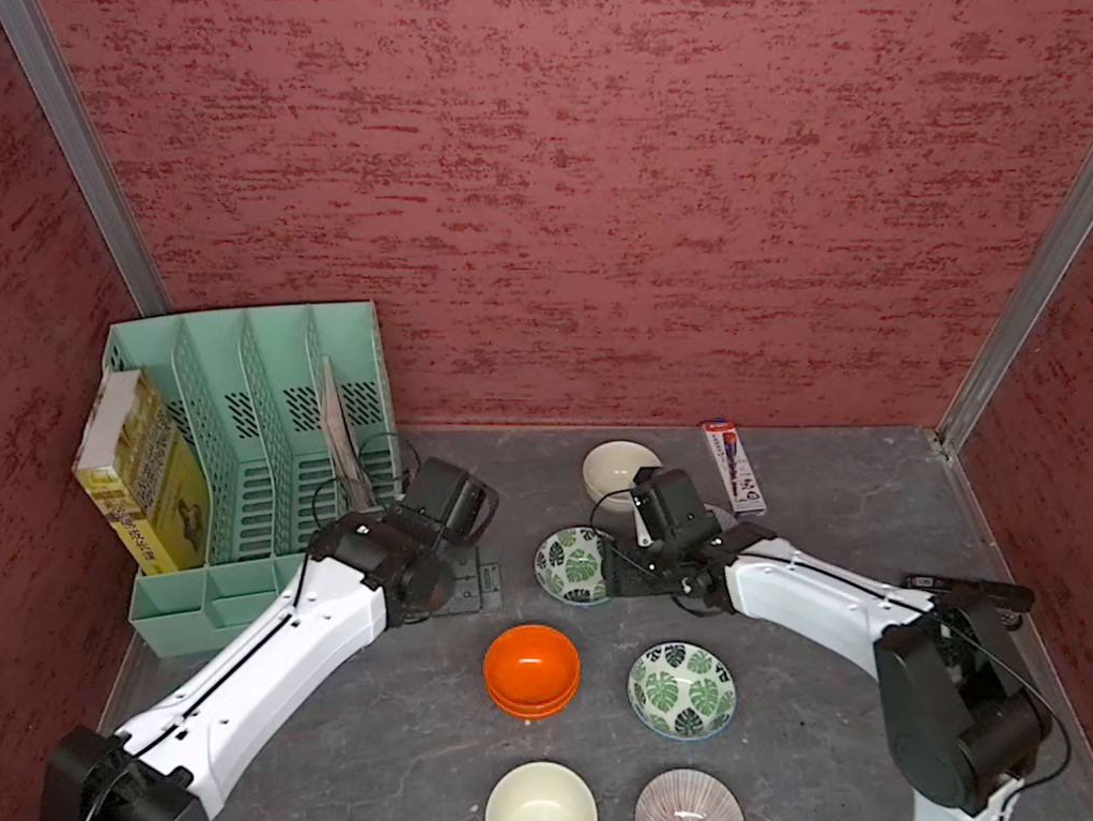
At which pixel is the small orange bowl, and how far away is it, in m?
(530, 669), 0.924 m
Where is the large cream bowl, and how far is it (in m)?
(541, 819), 0.839 m
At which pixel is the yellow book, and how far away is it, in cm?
(135, 459), 86.9 cm
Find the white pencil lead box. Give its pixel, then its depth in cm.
(725, 442), 120.6 cm
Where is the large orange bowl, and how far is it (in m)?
(523, 686), 0.908 m
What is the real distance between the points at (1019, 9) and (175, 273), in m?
1.04
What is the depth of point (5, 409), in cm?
80.1
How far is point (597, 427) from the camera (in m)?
1.26
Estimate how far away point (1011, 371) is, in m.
1.13
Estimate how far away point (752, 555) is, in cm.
68.7
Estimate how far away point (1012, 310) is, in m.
1.07
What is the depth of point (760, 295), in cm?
108.1
